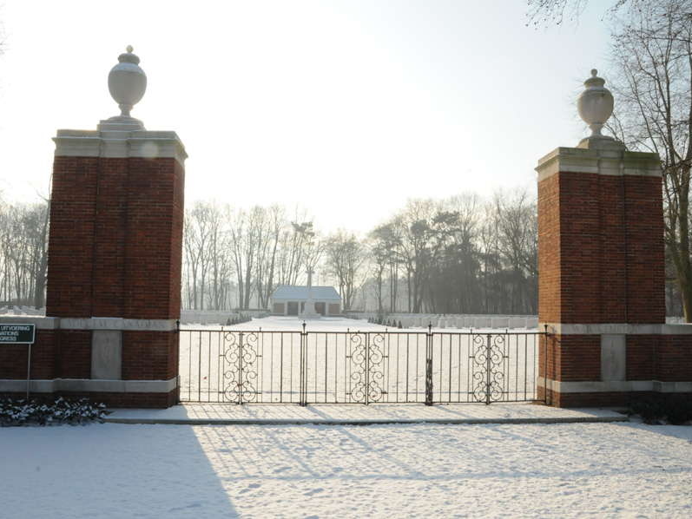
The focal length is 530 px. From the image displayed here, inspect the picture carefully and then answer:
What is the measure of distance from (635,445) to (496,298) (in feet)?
186

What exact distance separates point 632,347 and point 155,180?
8.71 metres

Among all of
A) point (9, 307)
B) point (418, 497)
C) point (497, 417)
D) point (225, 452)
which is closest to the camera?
point (418, 497)

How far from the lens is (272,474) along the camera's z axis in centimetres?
562

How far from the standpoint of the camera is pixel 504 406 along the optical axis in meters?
9.23

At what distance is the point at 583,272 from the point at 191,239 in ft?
206

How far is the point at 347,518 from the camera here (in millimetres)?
4394

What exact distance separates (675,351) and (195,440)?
8.04 metres

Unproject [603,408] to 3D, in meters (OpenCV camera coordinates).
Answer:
(4.44, 2.57, 9.10)

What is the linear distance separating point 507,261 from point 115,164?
5414 cm

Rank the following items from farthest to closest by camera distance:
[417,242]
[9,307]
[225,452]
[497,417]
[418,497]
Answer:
1. [417,242]
2. [9,307]
3. [497,417]
4. [225,452]
5. [418,497]

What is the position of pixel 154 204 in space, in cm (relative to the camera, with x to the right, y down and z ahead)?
(-317, -92, 879)

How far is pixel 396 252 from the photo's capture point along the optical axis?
209ft

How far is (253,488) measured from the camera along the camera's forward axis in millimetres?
5191

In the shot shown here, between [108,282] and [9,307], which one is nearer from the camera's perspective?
[108,282]

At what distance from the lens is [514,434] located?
294 inches

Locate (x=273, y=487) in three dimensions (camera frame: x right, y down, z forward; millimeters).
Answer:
(-711, 2249, 5214)

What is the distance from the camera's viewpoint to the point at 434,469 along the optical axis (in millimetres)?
5832

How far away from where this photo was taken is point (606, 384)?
916cm

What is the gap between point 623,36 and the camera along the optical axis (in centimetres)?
1041

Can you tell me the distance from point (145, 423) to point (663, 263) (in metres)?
8.94

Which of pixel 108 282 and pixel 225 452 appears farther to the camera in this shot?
pixel 108 282
